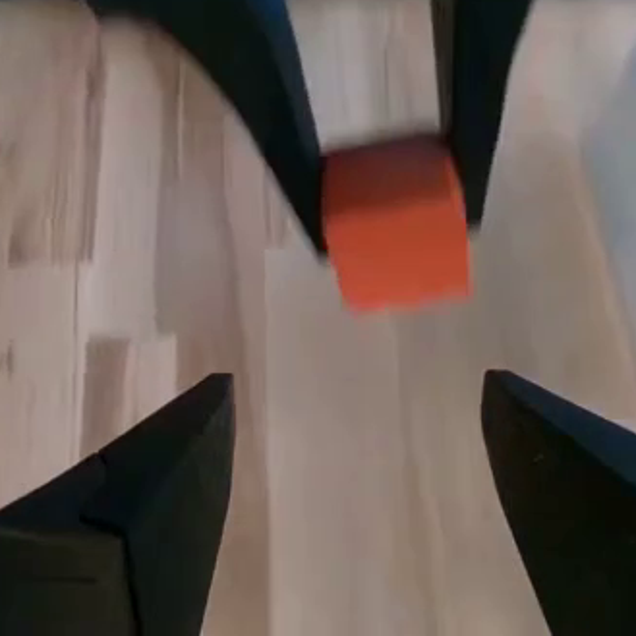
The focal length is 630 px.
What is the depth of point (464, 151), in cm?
14.8
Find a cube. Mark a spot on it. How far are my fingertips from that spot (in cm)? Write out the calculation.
Where the fingertips would meet: pixel (369, 395), depth ≈ 10.9 cm
Cube: pixel (397, 227), depth ≈ 14.8 cm
Forward = object depth - fingertip depth = 14.8 - 10.9 = 3.9 cm
Right of the fingertips ≈ 1.0 cm
Down from the fingertips ≈ -3.3 cm
Total distance = sqrt(forward^2 + right^2 + down^2) = sqrt(3.9^2 + 1.0^2 + (-3.3)^2) = 5.2 cm
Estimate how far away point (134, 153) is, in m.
0.346
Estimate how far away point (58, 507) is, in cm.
6.2
